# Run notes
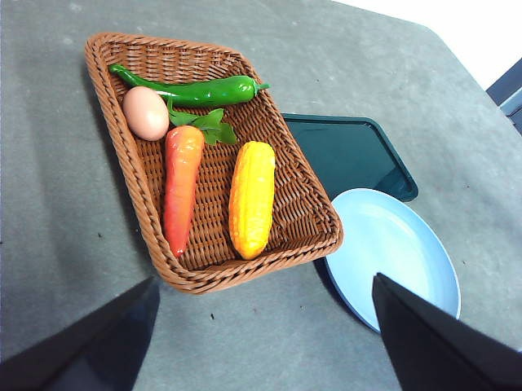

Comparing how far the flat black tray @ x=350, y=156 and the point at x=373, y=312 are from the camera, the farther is the flat black tray @ x=350, y=156.
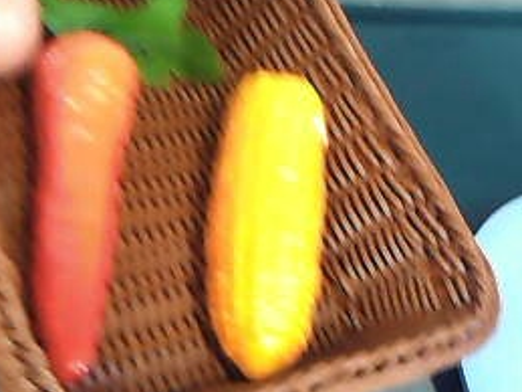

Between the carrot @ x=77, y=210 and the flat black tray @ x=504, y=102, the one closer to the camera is the carrot.
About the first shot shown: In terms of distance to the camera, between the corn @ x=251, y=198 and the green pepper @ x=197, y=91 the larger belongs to the green pepper.
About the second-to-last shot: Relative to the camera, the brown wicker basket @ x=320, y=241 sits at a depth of 0.363 meters.
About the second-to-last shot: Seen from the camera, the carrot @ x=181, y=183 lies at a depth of 0.352 meters.
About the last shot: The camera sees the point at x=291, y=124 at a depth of 0.377 meters.
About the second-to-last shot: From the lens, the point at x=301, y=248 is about 0.346 meters away.
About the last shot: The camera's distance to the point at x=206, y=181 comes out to 0.409 meters.
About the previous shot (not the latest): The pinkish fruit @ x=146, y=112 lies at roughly 0.372 meters from the camera.
